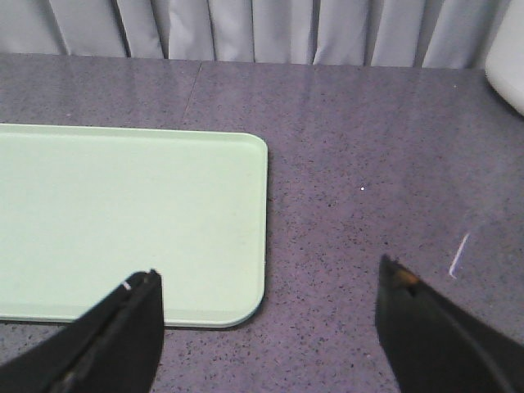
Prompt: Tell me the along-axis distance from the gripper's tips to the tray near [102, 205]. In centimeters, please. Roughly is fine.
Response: 28 cm

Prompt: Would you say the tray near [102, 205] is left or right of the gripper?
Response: Left

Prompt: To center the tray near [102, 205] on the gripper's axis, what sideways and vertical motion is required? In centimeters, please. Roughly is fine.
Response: Left 17 cm and down 9 cm

